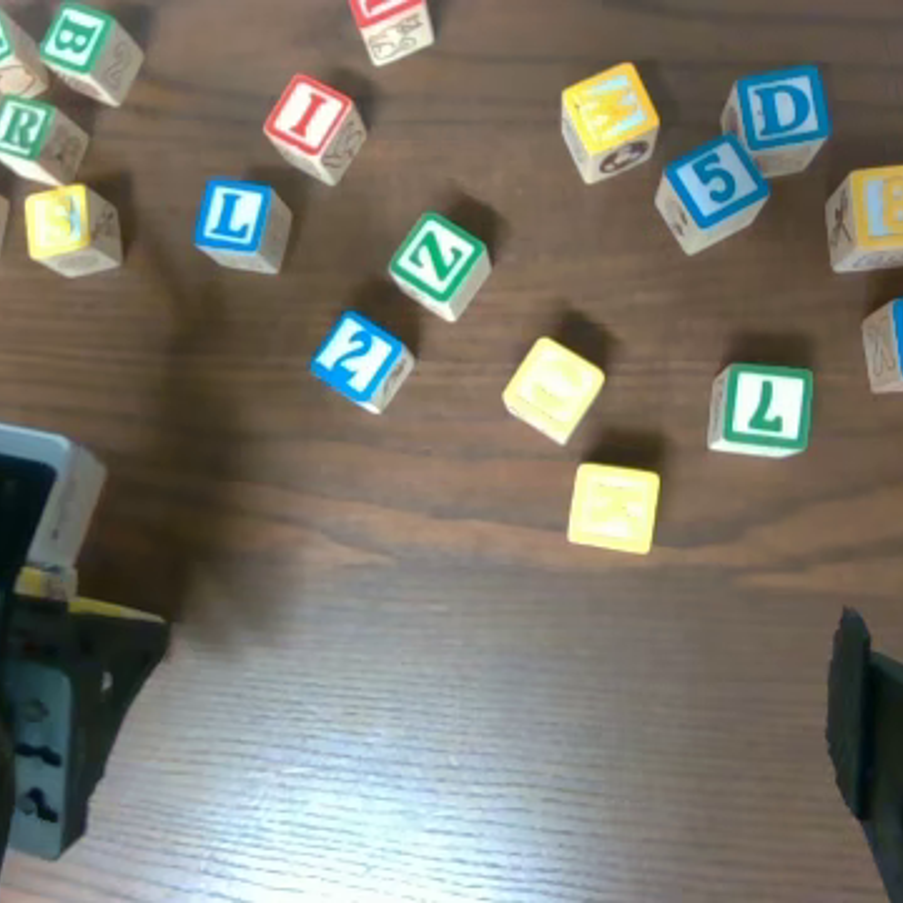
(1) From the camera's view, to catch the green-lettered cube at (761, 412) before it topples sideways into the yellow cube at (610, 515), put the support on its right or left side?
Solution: left
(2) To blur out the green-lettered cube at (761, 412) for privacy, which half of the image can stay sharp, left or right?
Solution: left
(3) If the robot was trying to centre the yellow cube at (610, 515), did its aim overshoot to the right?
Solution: no
